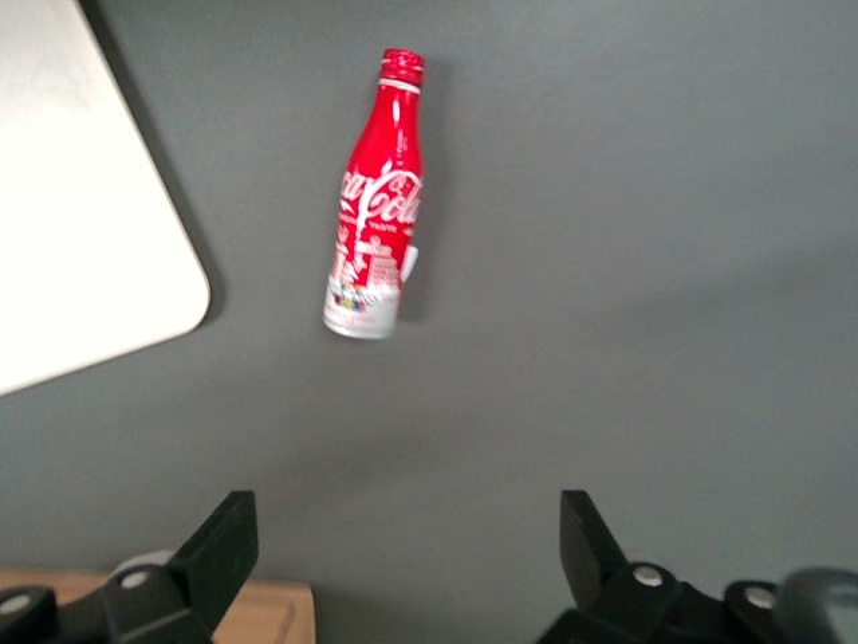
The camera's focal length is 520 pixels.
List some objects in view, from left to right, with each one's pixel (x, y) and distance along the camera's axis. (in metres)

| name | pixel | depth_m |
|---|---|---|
| white board | [98, 263] | 0.387 |
| red coca-cola bottle | [382, 180] | 0.324 |

